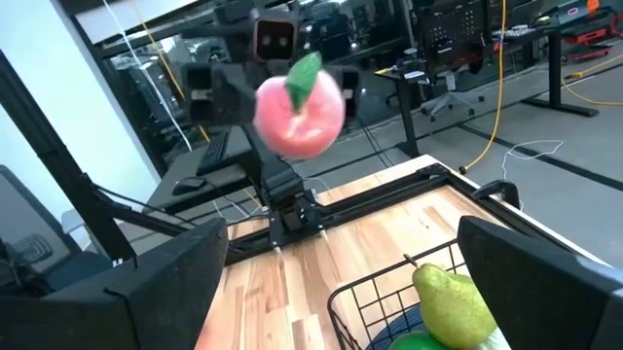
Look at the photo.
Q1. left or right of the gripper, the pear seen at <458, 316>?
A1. Right for the pear seen at <458, 316>.

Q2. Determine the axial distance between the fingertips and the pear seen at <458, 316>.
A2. 150 mm from the fingertips.

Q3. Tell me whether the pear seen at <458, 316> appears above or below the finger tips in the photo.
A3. In the photo, the pear seen at <458, 316> is below the finger tips.

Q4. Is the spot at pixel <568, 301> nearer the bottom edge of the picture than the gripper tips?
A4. Yes.

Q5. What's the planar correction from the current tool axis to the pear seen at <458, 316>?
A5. Shift 131 mm to the right and 190 mm down.

